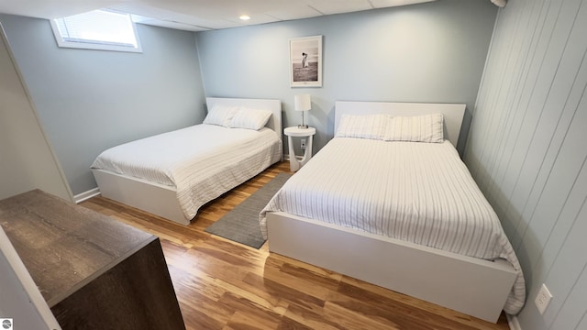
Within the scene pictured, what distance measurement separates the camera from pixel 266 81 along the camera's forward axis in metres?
3.59

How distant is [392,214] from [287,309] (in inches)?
34.4

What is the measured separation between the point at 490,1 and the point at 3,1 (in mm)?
4141

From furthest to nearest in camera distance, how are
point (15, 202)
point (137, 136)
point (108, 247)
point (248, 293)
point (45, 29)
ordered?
1. point (137, 136)
2. point (45, 29)
3. point (248, 293)
4. point (15, 202)
5. point (108, 247)

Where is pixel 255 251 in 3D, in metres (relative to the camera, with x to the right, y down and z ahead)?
(-0.32, 0.72, 1.94)

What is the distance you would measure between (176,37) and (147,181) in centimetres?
249

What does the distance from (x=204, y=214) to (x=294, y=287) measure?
1328 millimetres

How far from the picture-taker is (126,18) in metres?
2.95

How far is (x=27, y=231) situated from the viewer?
0.81 m

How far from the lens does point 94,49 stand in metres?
2.70

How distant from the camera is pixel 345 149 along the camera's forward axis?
7.97 feet

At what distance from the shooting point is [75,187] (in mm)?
2748

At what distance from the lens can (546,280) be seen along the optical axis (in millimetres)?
1126

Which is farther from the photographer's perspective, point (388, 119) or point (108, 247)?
point (388, 119)

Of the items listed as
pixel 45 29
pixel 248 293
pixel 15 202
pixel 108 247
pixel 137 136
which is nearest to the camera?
pixel 108 247

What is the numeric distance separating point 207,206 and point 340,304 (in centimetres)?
173

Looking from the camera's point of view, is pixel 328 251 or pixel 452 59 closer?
pixel 328 251

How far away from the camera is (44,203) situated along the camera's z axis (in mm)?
984

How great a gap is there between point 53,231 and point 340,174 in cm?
159

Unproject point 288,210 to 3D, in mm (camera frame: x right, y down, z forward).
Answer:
(-37, 337, 1735)

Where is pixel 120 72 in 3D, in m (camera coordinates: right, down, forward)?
(-2.20, -1.17, 2.97)

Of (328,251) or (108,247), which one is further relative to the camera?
(328,251)

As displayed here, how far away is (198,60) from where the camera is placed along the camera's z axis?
13.1 feet
